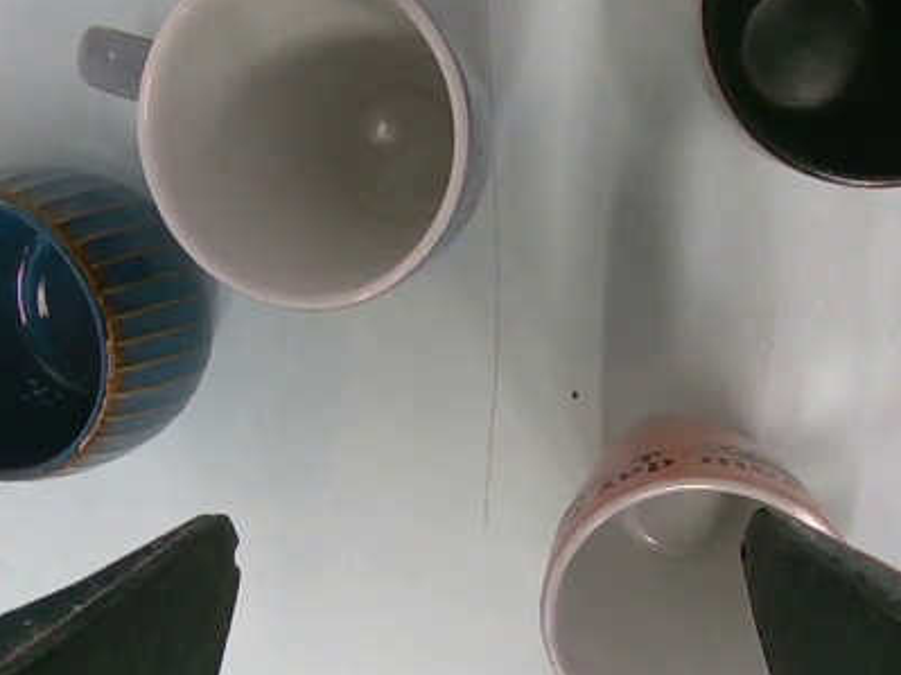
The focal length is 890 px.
**Question:** If you push the dark blue mug at (30, 308) sideways from its left side, as seen from the camera, does it move toward the gripper or away from the gripper?
**Answer:** toward the gripper

**Question:** If a level laser beam moves upward across the image from its bottom, which of the dark blue mug at (30, 308) or the black mug at (895, 25) does it cross first?
**Answer:** the dark blue mug

**Question:** If the wrist camera rolled 180 degrees about its lens axis, on which side of the black mug at (895, 25) would the dark blue mug at (30, 308) appear, left or right?
**Answer:** right

